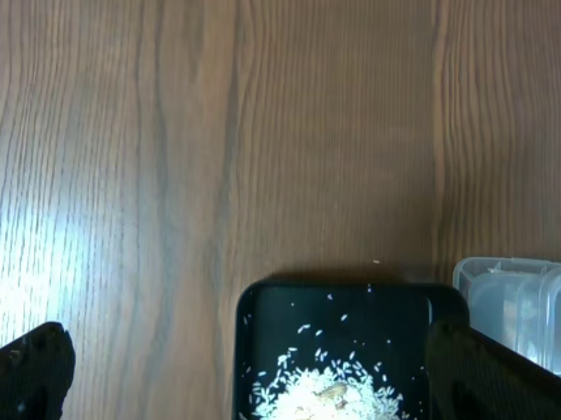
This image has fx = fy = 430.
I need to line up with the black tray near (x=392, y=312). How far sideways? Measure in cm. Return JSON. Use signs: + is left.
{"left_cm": -12.8}

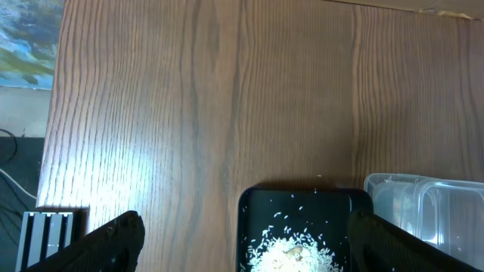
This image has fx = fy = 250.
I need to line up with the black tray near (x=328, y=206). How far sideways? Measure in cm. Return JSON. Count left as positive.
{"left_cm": -12.9}

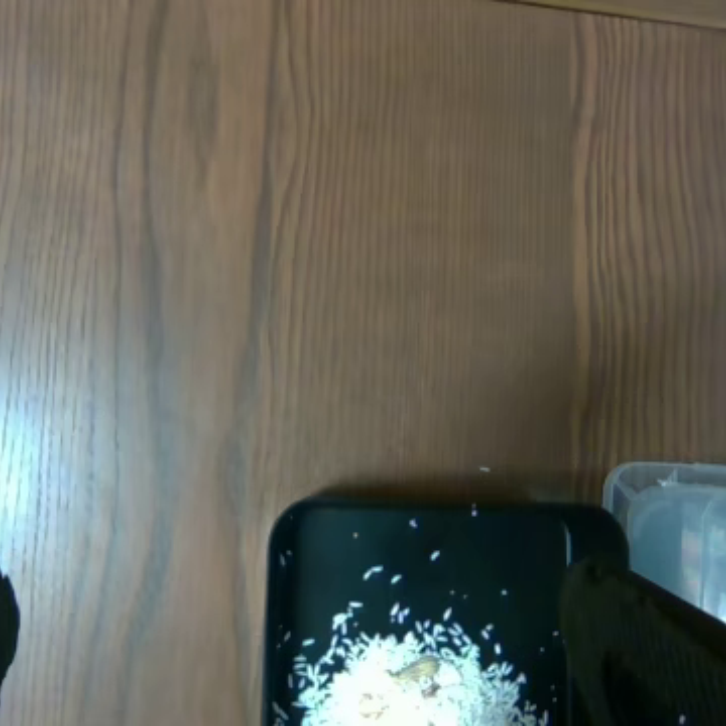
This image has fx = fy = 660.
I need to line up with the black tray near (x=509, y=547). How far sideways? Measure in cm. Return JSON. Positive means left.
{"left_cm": -12.9}

